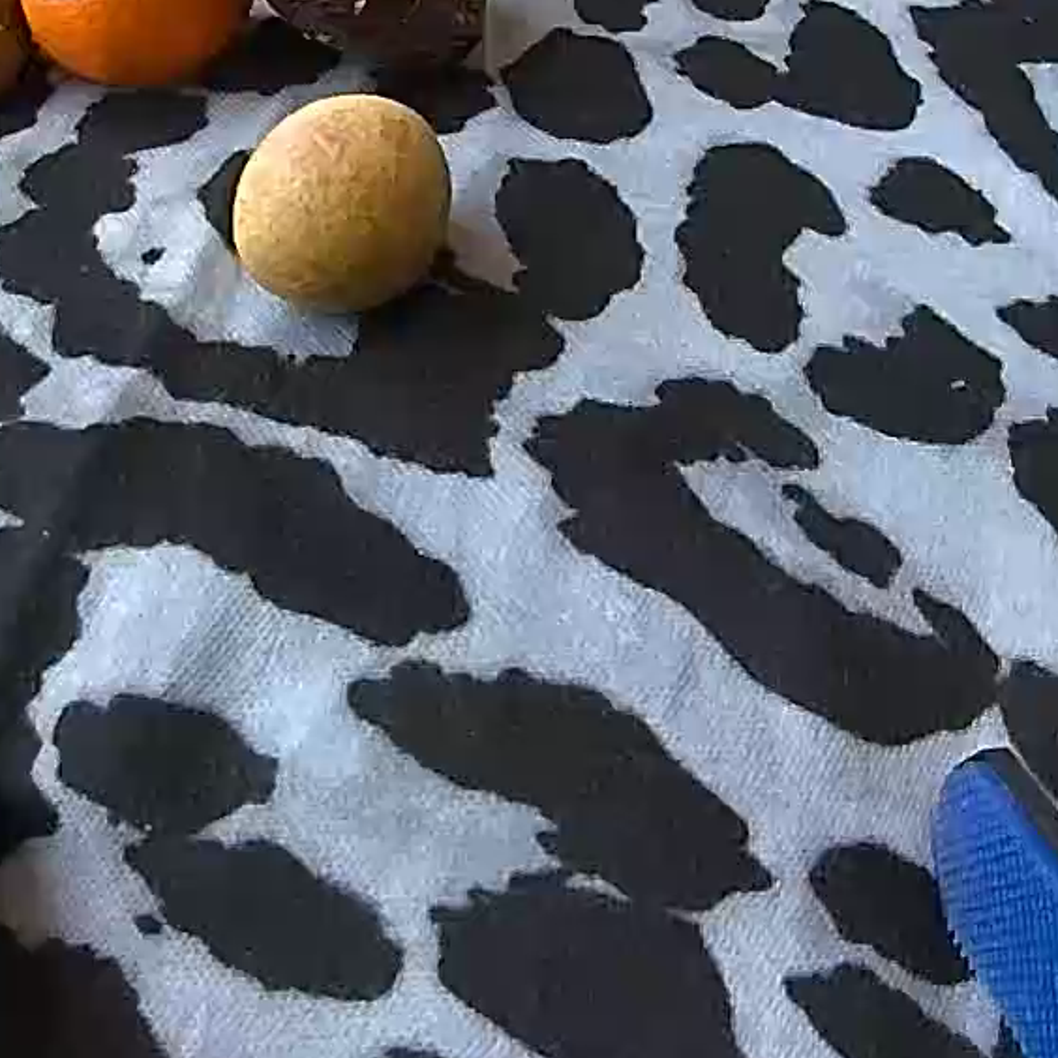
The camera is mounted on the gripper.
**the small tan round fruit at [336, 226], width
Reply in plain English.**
The width across the small tan round fruit at [336, 226] works out to 2.7 centimeters.

